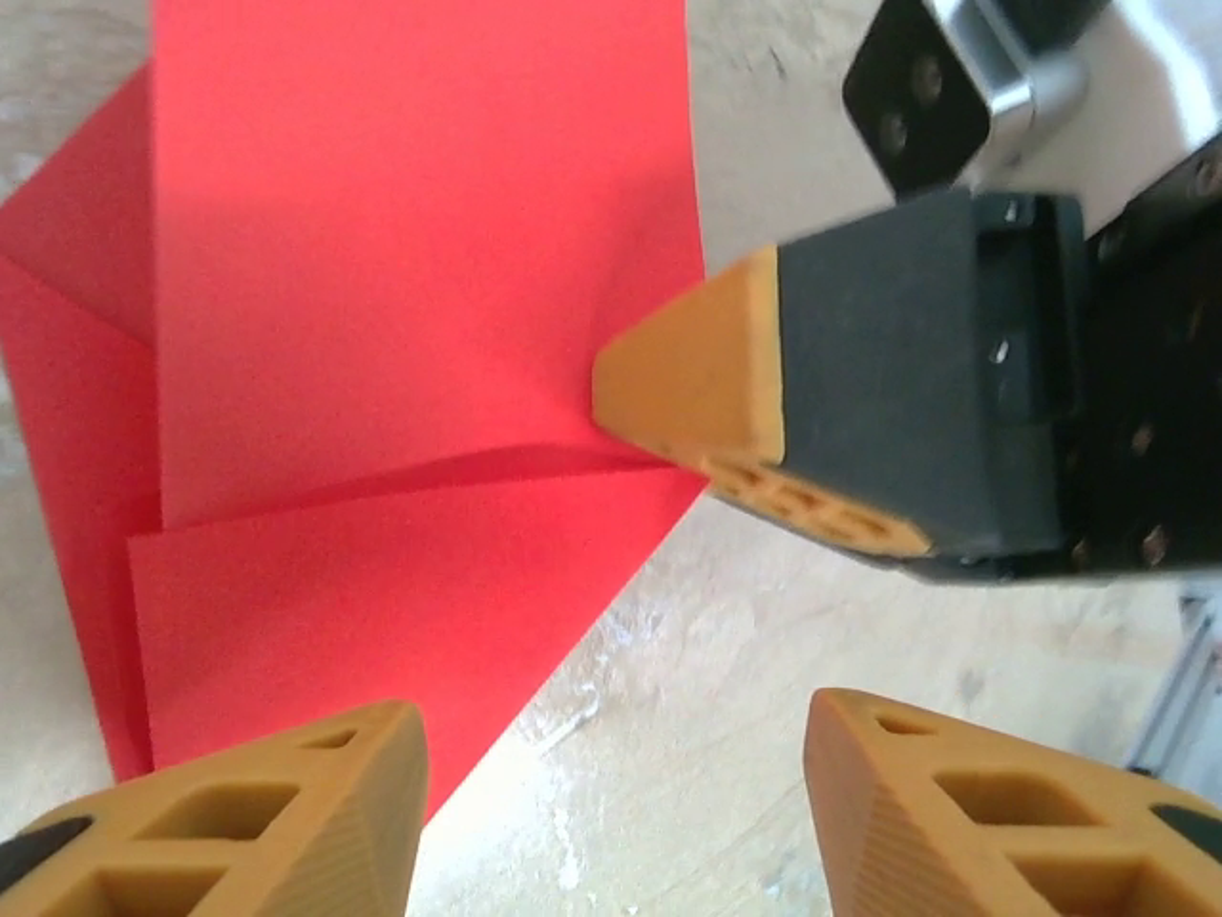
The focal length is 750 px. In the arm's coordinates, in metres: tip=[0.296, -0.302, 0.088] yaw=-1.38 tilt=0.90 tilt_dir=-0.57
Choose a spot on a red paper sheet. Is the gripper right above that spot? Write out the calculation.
Red paper sheet: at (422, 199)
Spot straight below the gripper: (442, 684)
Offset right in the picture ~ -0.008 m
Offset up in the picture ~ 0.084 m
Picture right, in the arm's axes = (cos(yaw), sin(yaw)) = (cos(-1.38), sin(-1.38)) = (0.190, -0.982)
Picture up, in the arm's axes = (-sin(yaw), cos(yaw)) = (0.982, 0.190)
Move = offset right * picture right + offset up * picture up = -0.008 * (0.190, -0.982) + 0.084 * (0.982, 0.190) = (0.081, 0.024) m
Goal = tip + move = (0.296, -0.302) + (0.081, 0.024) = (0.377, -0.278) m
Distance to move = sqrt(0.081**2 + 0.024**2) = 0.084 m
Lined up (within 0.02 m)? 0.084 >= 0.02, so no
